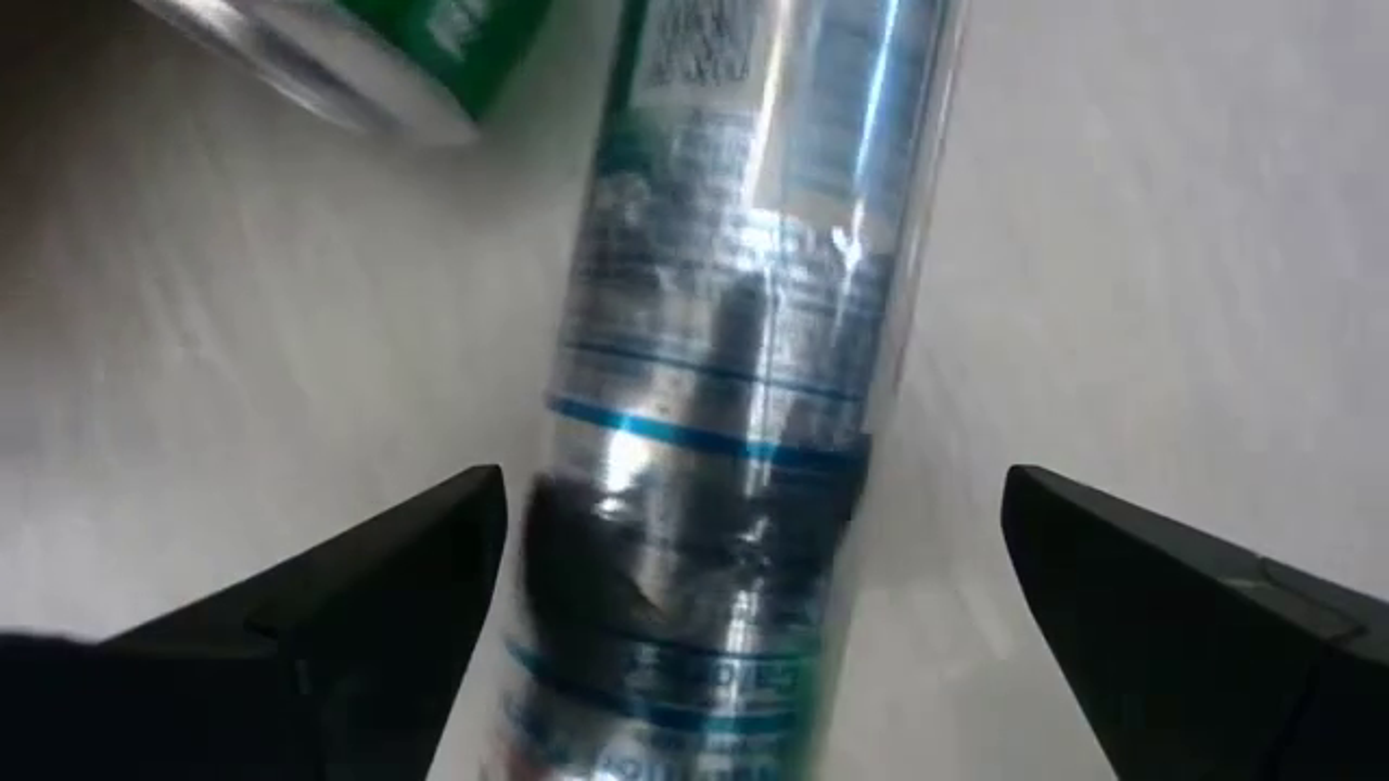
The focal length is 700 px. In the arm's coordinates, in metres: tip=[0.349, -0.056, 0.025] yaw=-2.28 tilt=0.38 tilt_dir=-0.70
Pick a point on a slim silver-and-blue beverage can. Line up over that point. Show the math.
Slim silver-and-blue beverage can: pixel (717, 372)
Spot straight below the gripper: (752, 509)
Offset right in the image ≈ -0.006 m
Offset up in the image ≈ 0.021 m
Image right, in the arm's axes = (cos(yaw), sin(yaw)) = (cos(-2.28), sin(-2.28)) = (-0.651, -0.759)
Image up, in the arm's axes = (-sin(yaw), cos(yaw)) = (0.759, -0.651)
Move = offset right × image right + offset up × image up = -0.006 × (-0.651, -0.759) + 0.021 × (0.759, -0.651) = (0.020, -0.009) m
New position = tip + move = (0.349, -0.056) + (0.020, -0.009) = (0.369, -0.065) m
Distance to move = √(0.020² + (-0.009)²) = 0.022 m
Lined up already (within 0.02 m)? 0.022 ≥ 0.02, so no
